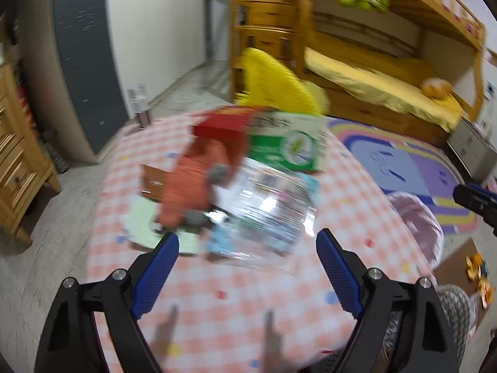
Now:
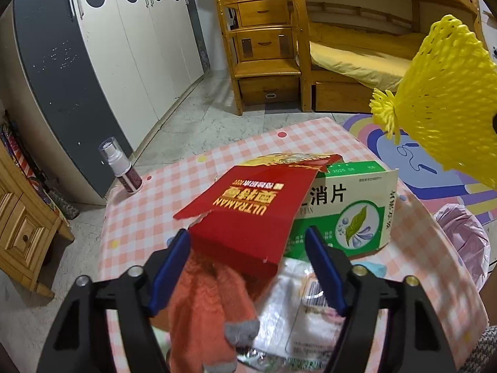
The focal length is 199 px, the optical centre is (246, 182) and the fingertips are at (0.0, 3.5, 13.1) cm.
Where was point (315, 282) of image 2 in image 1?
[266, 174]
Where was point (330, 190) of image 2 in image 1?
[280, 121]
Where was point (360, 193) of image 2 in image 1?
[299, 126]
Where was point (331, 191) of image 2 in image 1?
[280, 122]
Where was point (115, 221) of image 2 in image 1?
[126, 145]
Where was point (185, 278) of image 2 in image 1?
[183, 160]
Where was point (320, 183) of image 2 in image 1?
[273, 115]
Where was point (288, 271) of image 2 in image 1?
[249, 165]
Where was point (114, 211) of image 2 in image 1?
[125, 139]
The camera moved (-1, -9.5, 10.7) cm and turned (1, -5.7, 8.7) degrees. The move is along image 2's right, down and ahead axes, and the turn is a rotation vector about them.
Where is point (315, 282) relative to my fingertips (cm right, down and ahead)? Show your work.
Same point in image 1: (266, 174)
Lens distortion: too large to triangulate
Depth by eye ≈ 14.0 cm
Right of the camera ≈ 5.5 cm
Down from the camera ≈ 8.1 cm
Offset = (right, down, depth) - fingertips = (5.5, 8.1, 14.0) - (0.0, 3.5, 13.1) = (5.5, 4.6, 0.9) cm
Between the fingers? no
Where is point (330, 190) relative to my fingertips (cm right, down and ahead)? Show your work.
Same point in image 1: (280, 121)
Lens distortion: too large to triangulate
Depth by eye ≈ 15.3 cm
Right of the camera ≈ 6.9 cm
Down from the camera ≈ 0.6 cm
Offset = (right, down, depth) - fingertips = (6.9, 0.6, 15.3) - (0.0, 3.5, 13.1) = (6.9, -2.9, 2.2) cm
Between the fingers? no
